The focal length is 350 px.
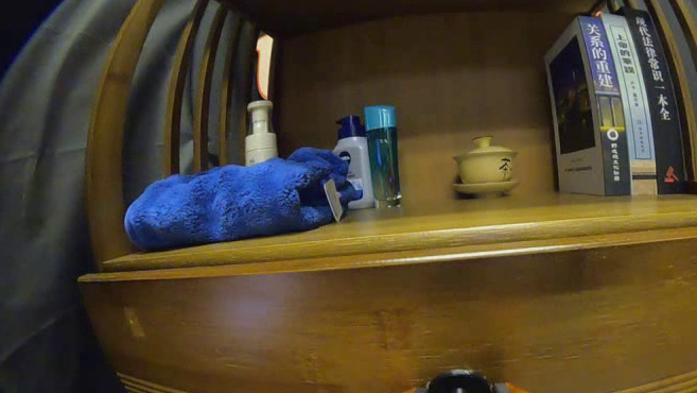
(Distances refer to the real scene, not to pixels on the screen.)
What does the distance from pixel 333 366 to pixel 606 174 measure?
33.2 centimetres

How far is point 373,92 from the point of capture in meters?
0.578

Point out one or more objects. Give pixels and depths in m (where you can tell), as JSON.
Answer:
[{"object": "lidded teacup", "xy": [485, 165], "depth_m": 0.427}, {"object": "blue towel", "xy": [230, 200], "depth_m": 0.250}, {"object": "desk", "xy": [517, 221]}]

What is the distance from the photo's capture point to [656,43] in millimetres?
262

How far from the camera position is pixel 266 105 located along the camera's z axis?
51.6 centimetres

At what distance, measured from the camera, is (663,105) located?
262mm

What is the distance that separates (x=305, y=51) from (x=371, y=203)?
1.291 feet

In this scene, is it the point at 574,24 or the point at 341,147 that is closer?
the point at 574,24

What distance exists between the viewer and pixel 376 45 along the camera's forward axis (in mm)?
586

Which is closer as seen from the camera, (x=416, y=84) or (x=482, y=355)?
(x=482, y=355)

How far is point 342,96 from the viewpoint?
1.953ft

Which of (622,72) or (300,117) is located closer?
(622,72)

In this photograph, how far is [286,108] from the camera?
0.625m

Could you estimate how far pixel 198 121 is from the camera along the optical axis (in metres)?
0.417

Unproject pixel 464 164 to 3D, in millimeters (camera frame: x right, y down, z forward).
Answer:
(151, -53, 447)

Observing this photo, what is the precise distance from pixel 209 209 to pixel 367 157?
0.269m

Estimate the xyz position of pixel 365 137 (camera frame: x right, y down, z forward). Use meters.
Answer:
(0.020, -0.095, 0.490)
